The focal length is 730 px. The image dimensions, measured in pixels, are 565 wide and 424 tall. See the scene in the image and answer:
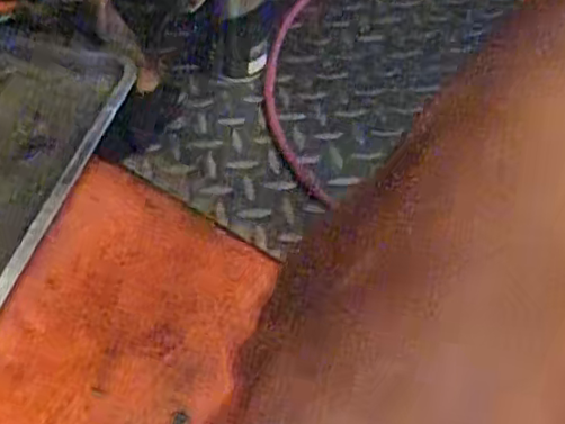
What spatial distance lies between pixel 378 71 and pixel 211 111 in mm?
205

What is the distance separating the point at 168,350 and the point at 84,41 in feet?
1.117

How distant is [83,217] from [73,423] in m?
0.190

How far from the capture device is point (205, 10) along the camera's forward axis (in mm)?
745

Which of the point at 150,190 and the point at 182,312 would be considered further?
the point at 150,190

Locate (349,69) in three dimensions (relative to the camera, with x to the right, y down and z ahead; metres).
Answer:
(0.075, -0.163, 0.824)

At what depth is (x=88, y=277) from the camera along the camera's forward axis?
0.624 m

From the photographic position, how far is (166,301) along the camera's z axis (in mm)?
619

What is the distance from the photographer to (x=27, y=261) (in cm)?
61.8

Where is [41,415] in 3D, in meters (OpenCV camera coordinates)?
(-0.180, 0.151, 0.543)

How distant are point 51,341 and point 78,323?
0.026 m

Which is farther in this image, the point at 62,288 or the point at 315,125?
the point at 315,125

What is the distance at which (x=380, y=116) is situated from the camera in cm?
78.8

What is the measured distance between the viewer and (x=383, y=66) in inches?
32.87

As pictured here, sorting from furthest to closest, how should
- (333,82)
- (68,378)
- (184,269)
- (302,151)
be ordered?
(333,82)
(302,151)
(184,269)
(68,378)

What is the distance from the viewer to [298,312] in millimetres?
609

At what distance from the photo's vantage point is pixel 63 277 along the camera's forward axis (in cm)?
62.2

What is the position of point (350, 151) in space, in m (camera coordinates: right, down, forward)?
(0.068, -0.062, 0.737)

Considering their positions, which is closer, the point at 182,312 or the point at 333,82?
the point at 182,312

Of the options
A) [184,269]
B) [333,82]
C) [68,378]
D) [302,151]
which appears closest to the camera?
[68,378]

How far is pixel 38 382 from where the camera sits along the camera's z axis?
561mm

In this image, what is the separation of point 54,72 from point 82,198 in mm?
160

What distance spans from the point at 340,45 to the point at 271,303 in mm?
347
